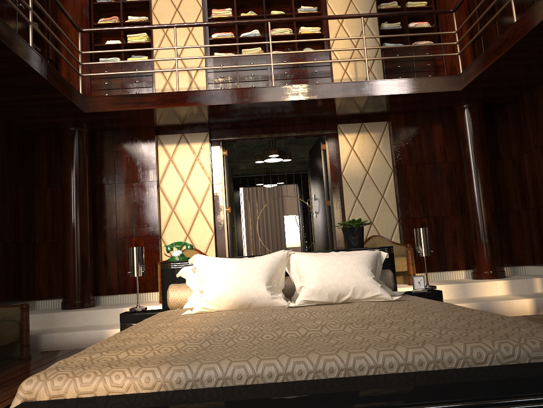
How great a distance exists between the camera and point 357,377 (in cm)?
111

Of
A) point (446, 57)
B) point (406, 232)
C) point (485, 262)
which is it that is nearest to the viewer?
point (485, 262)

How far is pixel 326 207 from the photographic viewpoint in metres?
5.54

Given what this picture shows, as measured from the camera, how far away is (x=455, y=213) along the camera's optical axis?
530 cm

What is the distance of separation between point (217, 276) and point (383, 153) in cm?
361

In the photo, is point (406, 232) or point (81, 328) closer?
point (81, 328)

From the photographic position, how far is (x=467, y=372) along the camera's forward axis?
109cm

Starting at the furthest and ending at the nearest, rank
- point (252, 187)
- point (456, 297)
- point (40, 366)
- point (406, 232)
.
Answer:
point (252, 187) → point (406, 232) → point (456, 297) → point (40, 366)

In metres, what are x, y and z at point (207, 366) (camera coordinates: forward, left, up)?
(1.15, 0.16, -0.40)

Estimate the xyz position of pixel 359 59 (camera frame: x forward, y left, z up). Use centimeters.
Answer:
(484, -91, 149)

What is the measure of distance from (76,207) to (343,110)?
301 cm

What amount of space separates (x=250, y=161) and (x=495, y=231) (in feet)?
11.8

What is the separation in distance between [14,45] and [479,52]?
16.1ft

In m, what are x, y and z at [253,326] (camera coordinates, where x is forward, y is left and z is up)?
(1.65, 0.06, -0.43)

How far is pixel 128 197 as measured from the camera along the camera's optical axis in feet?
17.1

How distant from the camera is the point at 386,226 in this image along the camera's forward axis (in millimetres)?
5349

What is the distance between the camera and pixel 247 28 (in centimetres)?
600

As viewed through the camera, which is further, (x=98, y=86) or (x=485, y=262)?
(x=98, y=86)

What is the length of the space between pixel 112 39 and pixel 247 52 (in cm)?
175

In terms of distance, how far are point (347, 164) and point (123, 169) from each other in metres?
2.54

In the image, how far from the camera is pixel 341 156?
5.44m

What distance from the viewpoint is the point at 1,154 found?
15.0 ft
